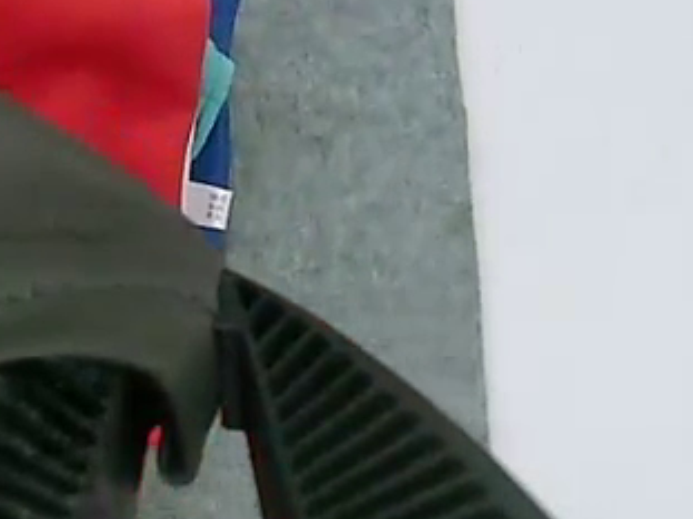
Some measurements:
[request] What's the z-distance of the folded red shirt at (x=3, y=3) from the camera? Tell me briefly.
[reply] I'd estimate 28 centimetres.
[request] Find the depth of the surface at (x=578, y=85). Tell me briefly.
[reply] Approximately 50 centimetres.
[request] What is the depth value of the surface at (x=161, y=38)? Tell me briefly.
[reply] Roughly 29 centimetres.
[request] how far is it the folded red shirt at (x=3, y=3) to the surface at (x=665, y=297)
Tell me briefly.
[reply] It comes to 32 centimetres.
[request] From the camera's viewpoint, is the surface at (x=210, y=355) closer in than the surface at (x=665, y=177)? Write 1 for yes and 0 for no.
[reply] 1
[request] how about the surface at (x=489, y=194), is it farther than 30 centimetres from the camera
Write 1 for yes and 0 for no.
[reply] 1
